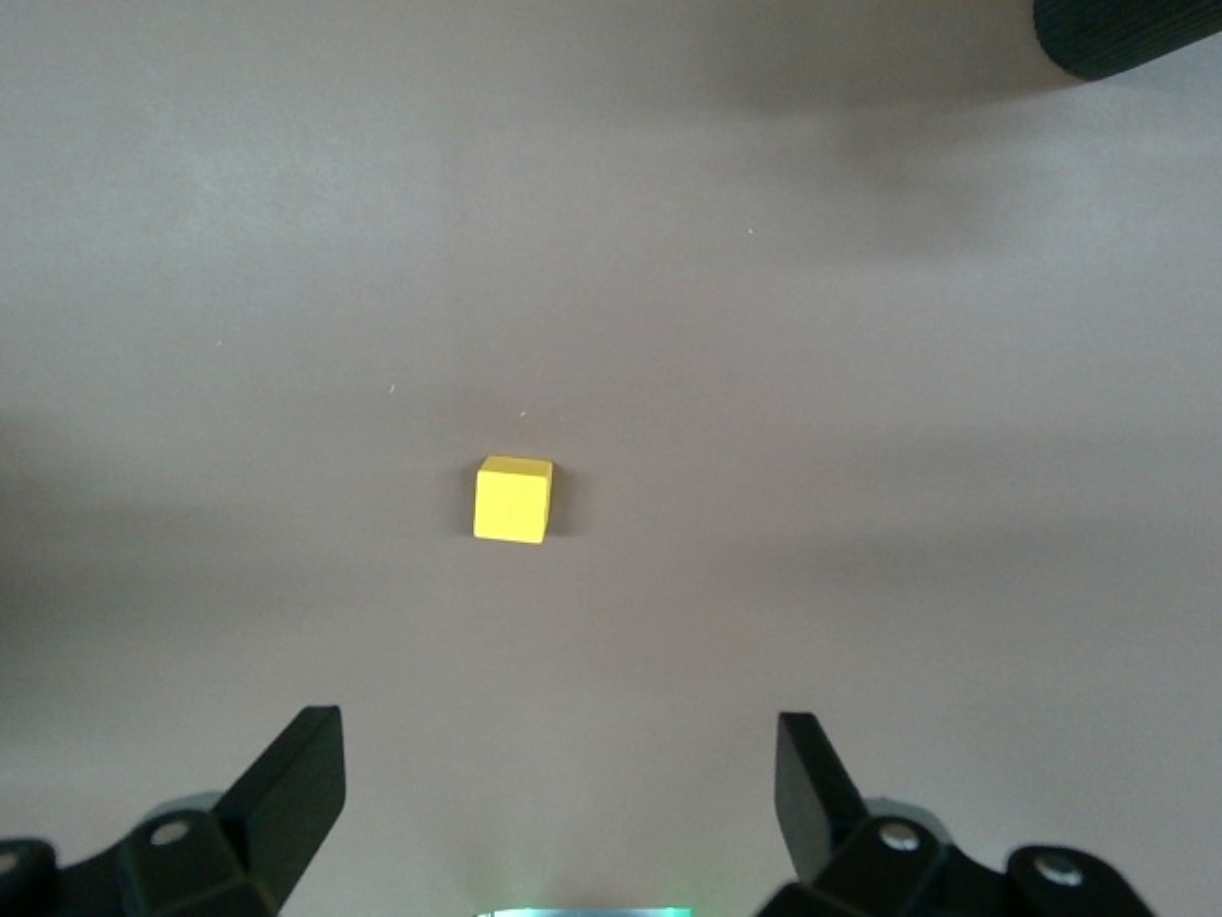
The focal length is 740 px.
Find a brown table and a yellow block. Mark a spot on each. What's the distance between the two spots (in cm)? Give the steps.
Brown table: at (917, 383), depth ≈ 54.9 cm
Yellow block: at (512, 497), depth ≈ 52.3 cm
Gap in the image plane ≈ 30.9 cm
Depth gap = 54.9 - 52.3 = 2.6 cm
Distance = sqrt(gap in the image plane^2 + depth gap^2) = sqrt(30.9^2 + 2.6^2) = 31.0 cm
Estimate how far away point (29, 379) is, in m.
0.550
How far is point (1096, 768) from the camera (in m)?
0.624
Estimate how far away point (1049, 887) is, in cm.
9.3
